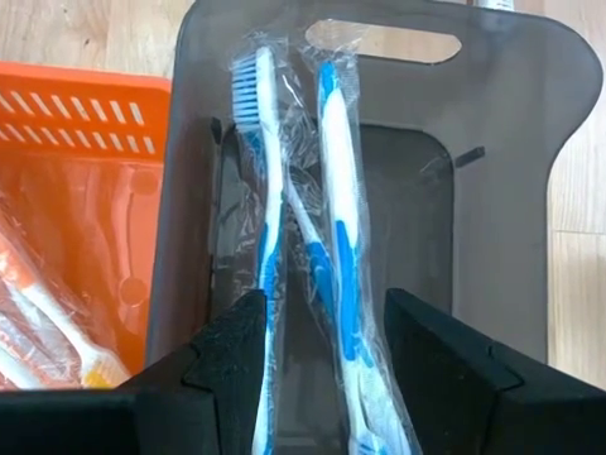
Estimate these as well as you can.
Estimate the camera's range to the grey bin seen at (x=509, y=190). 0.179m.
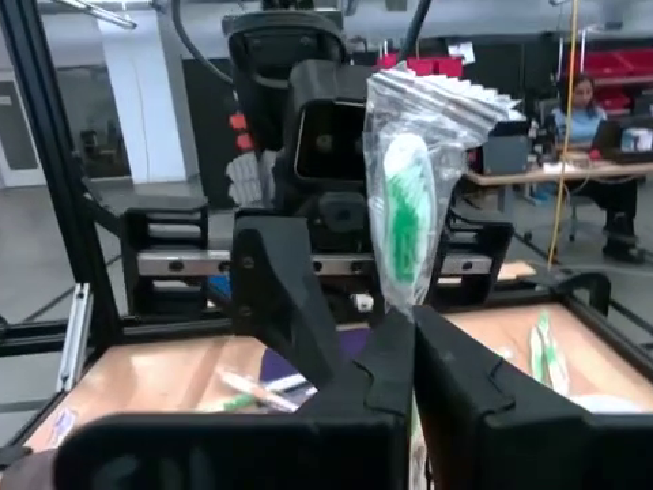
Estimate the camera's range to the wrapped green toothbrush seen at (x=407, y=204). 0.116m.
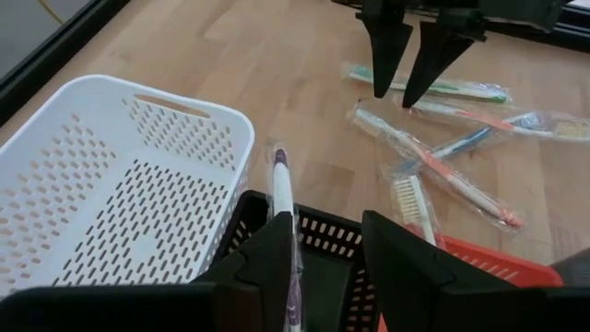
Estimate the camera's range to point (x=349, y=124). 0.318m.
